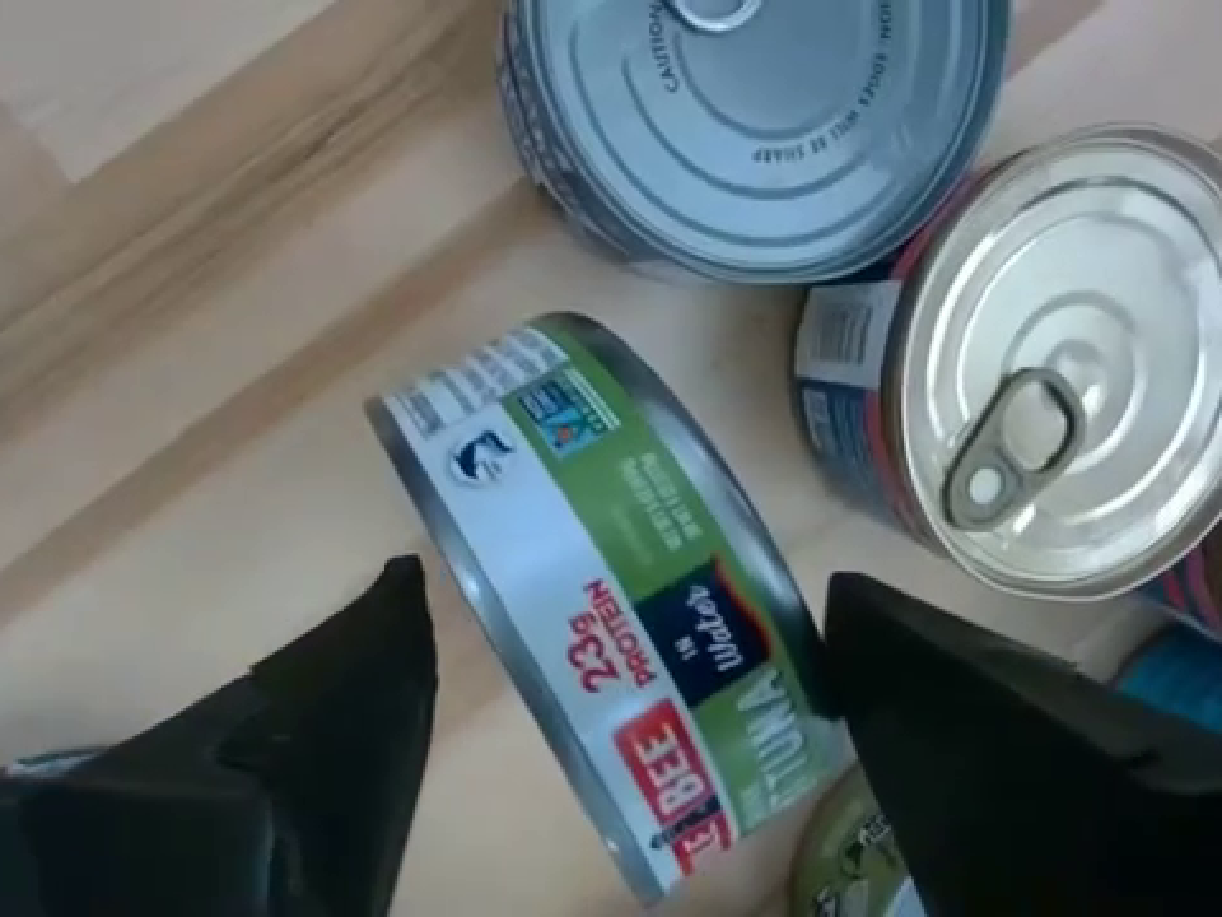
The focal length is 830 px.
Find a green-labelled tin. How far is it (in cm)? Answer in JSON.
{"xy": [586, 574], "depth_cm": 8.9}
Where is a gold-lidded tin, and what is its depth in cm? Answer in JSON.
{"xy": [1080, 332], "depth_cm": 14.9}
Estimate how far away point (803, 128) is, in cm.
13.8
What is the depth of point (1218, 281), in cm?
15.3
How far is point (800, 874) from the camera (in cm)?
20.2
